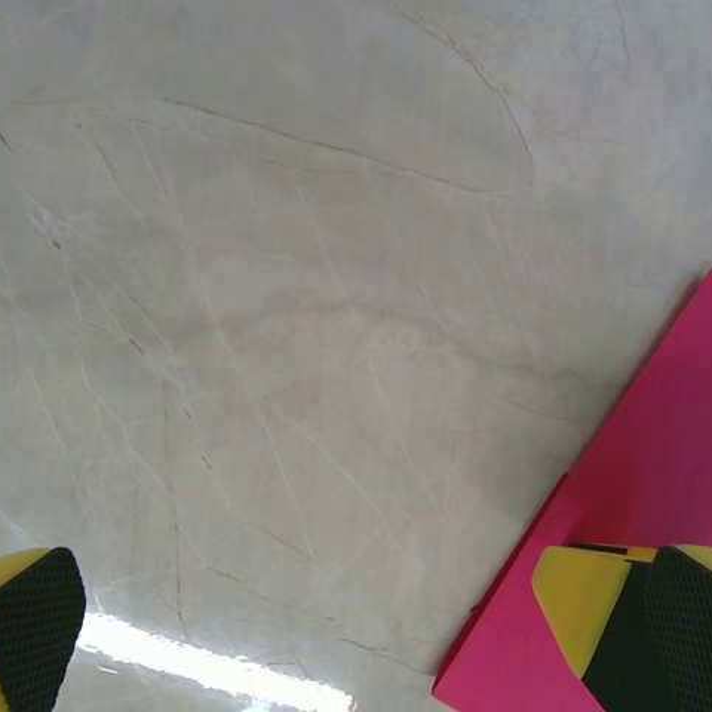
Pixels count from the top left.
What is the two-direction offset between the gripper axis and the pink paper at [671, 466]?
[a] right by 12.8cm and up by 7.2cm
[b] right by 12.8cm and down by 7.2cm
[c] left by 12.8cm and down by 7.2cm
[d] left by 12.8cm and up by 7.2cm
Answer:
b
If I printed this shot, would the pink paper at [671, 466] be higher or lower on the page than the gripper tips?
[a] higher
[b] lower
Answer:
a
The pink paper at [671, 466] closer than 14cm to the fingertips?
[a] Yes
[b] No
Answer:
b
